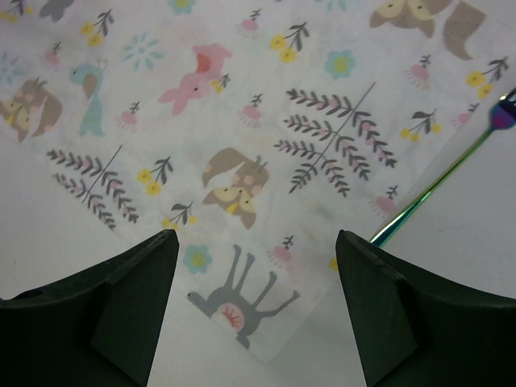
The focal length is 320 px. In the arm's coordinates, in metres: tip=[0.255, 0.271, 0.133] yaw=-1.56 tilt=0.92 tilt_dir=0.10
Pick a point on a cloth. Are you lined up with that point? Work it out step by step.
Cloth: pixel (256, 128)
Where the gripper would land, going straight down: (274, 225)
Offset right in the image ≈ -0.015 m
Offset up in the image ≈ 0.087 m
Image right, in the arm's axes = (cos(yaw), sin(yaw)) = (cos(-1.56), sin(-1.56)) = (0.011, -1.000)
Image up, in the arm's axes = (-sin(yaw), cos(yaw)) = (1.000, 0.011)
Move = offset right * image right + offset up * image up = -0.015 * (0.011, -1.000) + 0.087 * (1.000, 0.011) = (0.087, 0.016) m
Target = tip + move = (0.255, 0.271) + (0.087, 0.016) = (0.342, 0.287) m
Length of the move = sqrt(0.087^2 + 0.016^2) = 0.088 m
Lined up (within 0.02 m)? 0.088 >= 0.02, so no
